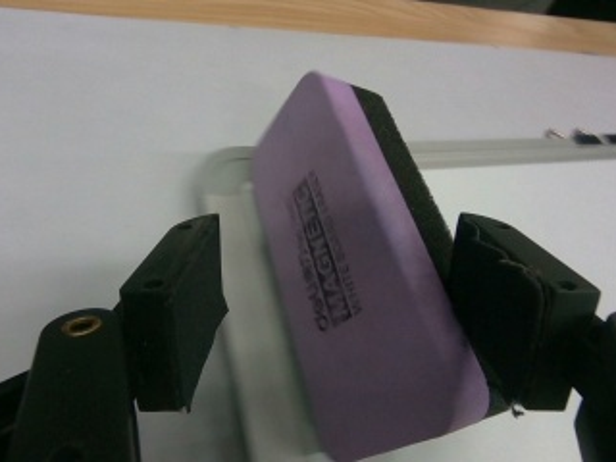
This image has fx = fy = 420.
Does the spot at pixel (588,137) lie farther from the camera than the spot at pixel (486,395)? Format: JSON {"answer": true}
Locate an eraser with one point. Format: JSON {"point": [353, 280]}
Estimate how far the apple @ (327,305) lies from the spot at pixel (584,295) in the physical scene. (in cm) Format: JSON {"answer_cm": null}
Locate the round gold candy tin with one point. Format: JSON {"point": null}
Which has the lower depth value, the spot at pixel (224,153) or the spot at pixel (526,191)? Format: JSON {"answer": "spot at pixel (224,153)"}
